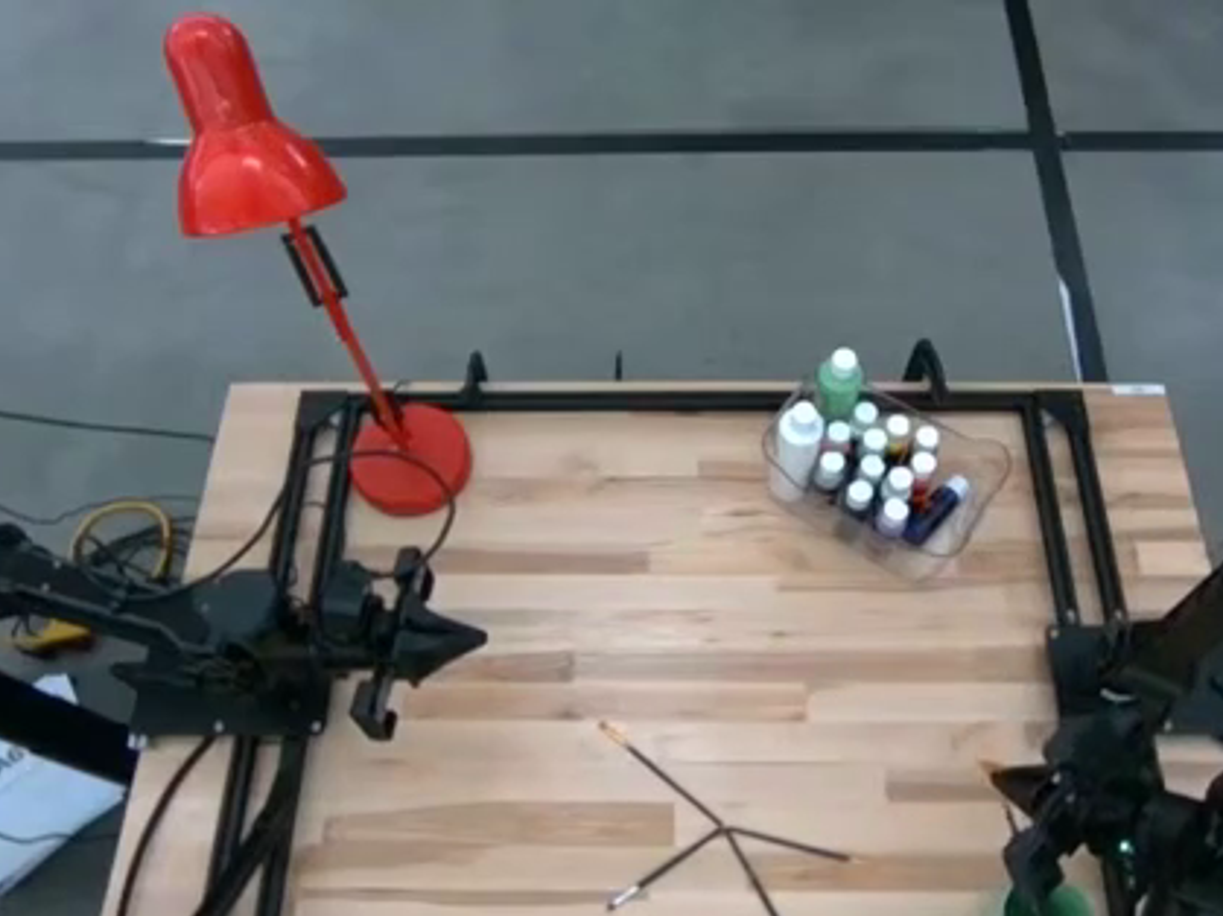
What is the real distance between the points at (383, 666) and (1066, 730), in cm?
56.7
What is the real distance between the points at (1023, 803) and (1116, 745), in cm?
10.9
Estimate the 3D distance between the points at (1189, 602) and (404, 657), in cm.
69.1
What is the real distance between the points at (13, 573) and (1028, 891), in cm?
87.9
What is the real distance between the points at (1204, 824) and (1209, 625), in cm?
26.7
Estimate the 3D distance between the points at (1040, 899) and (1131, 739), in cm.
15.1
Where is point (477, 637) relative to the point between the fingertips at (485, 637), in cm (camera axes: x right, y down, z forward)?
-0.7, -0.1, -0.6
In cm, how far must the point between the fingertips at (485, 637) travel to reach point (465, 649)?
2.1
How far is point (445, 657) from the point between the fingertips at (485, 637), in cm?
4.2
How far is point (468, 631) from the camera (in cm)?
83.3
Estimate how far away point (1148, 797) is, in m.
0.67
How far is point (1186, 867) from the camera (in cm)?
59.5
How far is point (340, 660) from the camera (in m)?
0.83
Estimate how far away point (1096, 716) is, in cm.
68.9
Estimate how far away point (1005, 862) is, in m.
0.69
